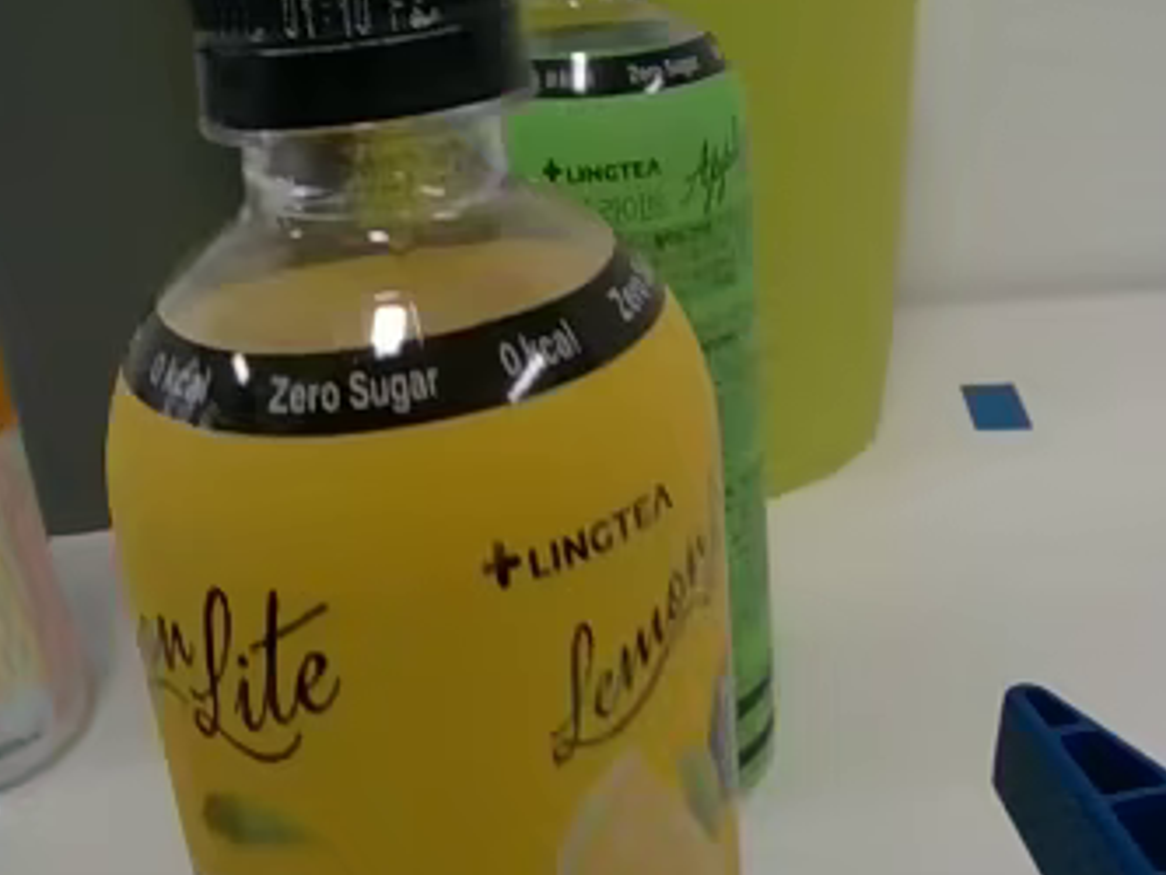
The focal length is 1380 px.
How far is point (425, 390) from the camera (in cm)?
11.7
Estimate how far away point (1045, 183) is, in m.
0.56
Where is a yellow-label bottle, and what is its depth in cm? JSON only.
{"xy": [449, 761], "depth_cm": 12.2}
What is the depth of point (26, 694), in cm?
33.5
